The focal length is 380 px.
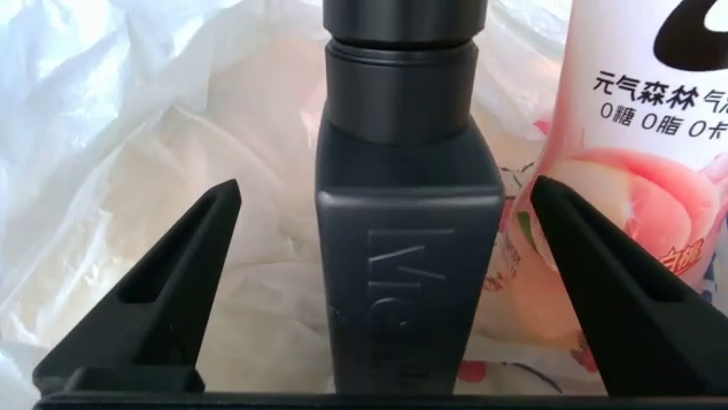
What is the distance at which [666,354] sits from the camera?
0.228 ft

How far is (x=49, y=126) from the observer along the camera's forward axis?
110 mm

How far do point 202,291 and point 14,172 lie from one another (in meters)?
0.07

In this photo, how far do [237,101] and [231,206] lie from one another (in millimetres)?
75

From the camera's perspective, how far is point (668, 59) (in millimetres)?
86

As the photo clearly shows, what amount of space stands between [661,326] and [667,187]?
48 millimetres

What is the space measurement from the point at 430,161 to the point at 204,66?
12.6cm

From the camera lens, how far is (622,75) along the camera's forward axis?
9.4cm

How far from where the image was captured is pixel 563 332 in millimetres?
139

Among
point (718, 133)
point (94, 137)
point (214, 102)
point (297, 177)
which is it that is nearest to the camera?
point (718, 133)

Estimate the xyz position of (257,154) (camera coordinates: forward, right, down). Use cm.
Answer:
(18.8, -5.3, -2.5)

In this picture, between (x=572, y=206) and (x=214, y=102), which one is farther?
(x=214, y=102)

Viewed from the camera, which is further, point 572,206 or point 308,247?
point 308,247

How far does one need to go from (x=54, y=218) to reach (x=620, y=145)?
0.537 ft

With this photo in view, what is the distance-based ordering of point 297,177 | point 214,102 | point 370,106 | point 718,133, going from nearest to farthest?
point 370,106 → point 718,133 → point 214,102 → point 297,177

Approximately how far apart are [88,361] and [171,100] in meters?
0.10

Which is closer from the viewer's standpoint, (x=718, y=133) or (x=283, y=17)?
(x=718, y=133)

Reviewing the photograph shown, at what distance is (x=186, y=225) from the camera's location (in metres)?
0.09

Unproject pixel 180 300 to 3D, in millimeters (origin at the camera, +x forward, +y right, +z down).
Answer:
(79, -39, 20)

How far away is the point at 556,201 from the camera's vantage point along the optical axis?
0.360 feet

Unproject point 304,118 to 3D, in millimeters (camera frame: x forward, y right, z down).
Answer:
(203, -32, -47)

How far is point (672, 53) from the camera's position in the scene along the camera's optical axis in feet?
0.28

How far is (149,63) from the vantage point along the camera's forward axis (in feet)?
0.41
